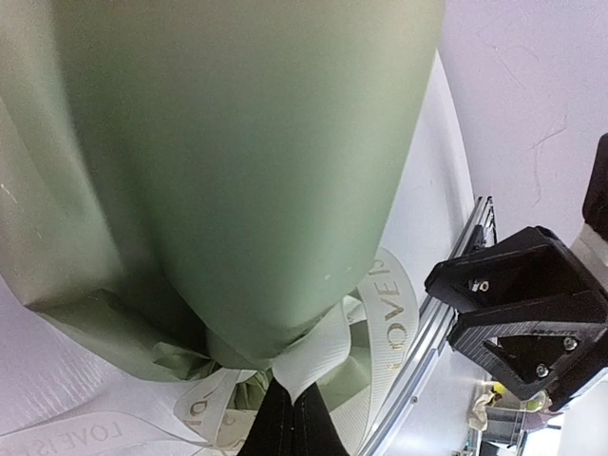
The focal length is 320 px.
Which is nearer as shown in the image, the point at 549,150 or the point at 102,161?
the point at 102,161

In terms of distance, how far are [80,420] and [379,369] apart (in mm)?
149

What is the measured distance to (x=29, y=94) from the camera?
69mm

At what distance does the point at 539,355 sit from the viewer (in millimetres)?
119

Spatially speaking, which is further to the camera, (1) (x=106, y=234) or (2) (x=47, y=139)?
(1) (x=106, y=234)

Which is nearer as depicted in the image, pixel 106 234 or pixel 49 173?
pixel 49 173

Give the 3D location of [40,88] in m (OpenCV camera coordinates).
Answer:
(-0.078, -0.041, 0.071)

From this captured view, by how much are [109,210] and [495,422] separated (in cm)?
141.4

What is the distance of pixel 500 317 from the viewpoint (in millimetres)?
108

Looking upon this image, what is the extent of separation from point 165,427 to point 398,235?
0.290 m

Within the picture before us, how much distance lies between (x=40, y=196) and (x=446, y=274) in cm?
17.0

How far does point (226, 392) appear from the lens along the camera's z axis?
4.51 inches

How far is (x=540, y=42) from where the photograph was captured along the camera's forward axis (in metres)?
0.409

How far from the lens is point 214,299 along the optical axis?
91mm

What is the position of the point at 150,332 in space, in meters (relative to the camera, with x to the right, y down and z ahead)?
(-0.059, 0.044, 0.117)

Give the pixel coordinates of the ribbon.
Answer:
(391, 306)

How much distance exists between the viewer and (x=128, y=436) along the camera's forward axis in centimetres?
13.5

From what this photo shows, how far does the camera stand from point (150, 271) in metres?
0.125
